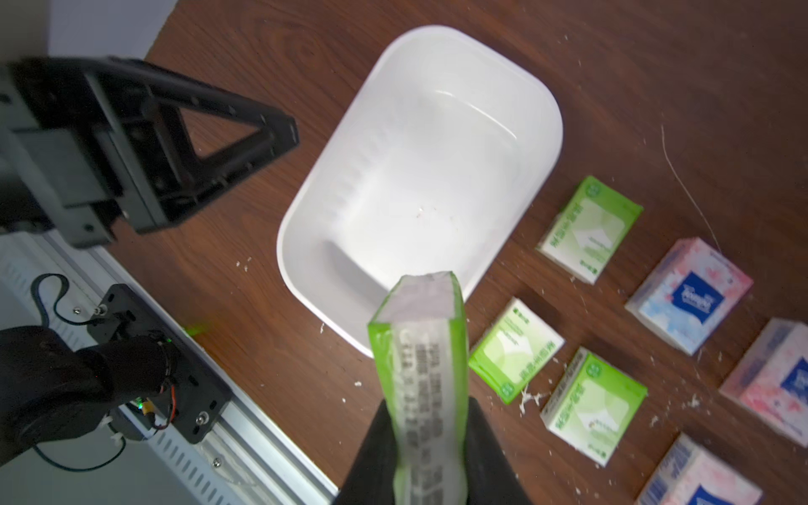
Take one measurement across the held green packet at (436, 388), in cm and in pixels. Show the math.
True span ≈ 2.2 cm
Edges: (383, 393), (467, 386)
Apparent span = sqrt((467 - 383)^2 + (393 - 386)^2) = 84 px
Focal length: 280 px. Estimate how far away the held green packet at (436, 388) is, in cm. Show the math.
Distance from the camera = focal length * true span / apparent span = 280 * 2.2 / 84 = 7.3 cm
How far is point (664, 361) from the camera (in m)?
0.254
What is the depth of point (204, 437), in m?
0.323
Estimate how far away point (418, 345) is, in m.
0.071
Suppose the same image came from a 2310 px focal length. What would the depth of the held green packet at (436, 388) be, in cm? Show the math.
Distance from the camera = focal length * true span / apparent span = 2310 * 2.2 / 84 = 60.5 cm
